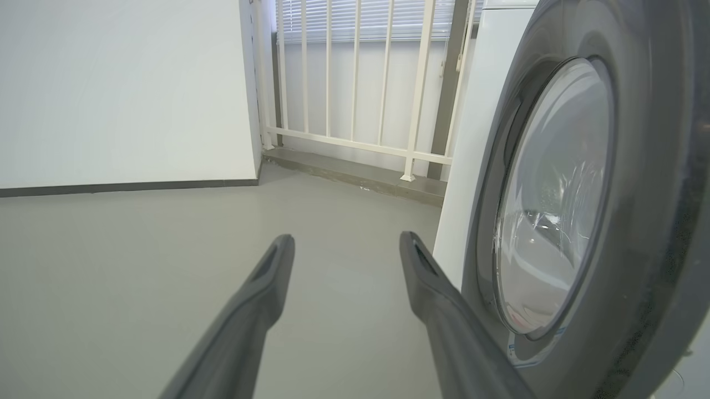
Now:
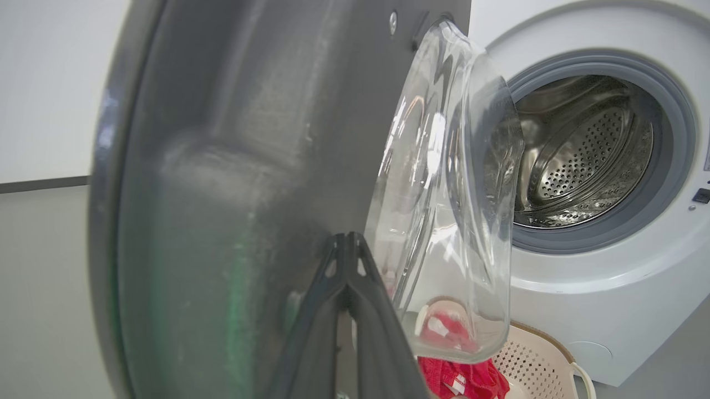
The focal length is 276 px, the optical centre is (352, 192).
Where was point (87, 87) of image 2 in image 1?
[194, 111]
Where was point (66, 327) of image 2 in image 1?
[170, 300]
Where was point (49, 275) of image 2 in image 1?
[158, 259]
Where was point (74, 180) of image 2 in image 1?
[175, 186]
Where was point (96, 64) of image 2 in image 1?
[202, 92]
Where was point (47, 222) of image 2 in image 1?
[155, 218]
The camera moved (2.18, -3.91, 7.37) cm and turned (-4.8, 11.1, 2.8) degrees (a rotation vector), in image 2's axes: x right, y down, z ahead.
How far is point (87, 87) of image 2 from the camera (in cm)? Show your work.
Same point in image 1: (194, 111)
Lens distortion: too large to triangulate
Estimated depth ≈ 108.5 cm
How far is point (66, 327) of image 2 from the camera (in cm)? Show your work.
Same point in image 1: (170, 300)
Lens distortion: too large to triangulate
Estimated depth ≈ 57.0 cm
